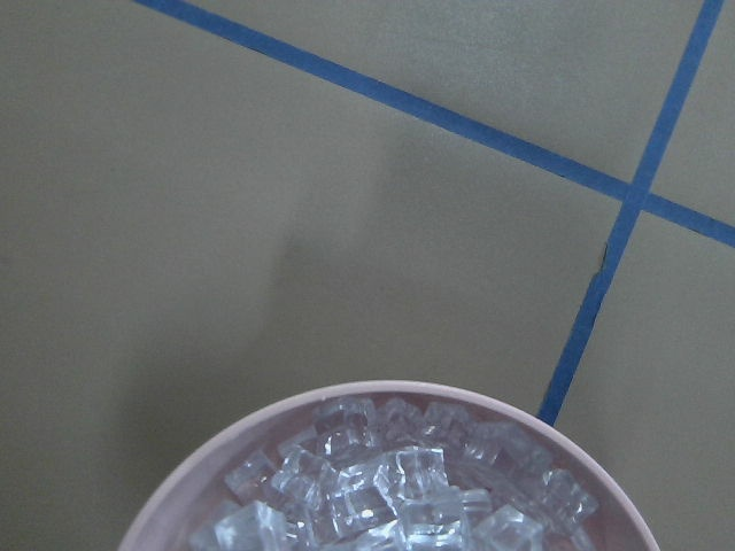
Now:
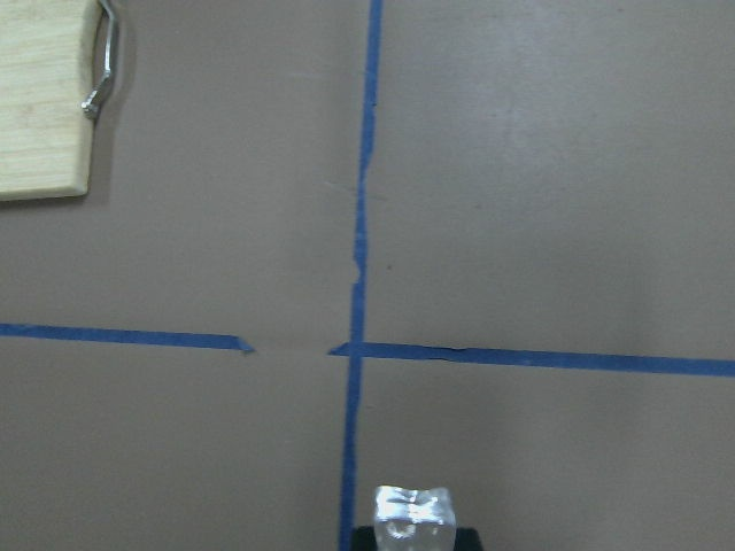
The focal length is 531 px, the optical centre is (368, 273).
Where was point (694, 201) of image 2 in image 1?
out of view
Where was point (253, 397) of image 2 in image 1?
out of view
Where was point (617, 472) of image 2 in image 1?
[157, 135]
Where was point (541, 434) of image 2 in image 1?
[93, 70]
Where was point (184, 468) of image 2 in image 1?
out of view
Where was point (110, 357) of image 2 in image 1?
out of view
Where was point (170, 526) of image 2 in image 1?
out of view
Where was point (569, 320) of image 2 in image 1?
out of view
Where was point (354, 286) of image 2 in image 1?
out of view
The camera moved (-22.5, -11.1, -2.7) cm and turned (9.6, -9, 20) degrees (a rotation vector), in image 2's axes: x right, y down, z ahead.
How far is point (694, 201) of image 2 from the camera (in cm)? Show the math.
Match in image 1: out of view, so can't triangulate
Depth by eye ≈ 33.8 cm
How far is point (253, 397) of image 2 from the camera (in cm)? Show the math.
Match in image 1: out of view, so can't triangulate
Depth by eye ≈ 37.0 cm
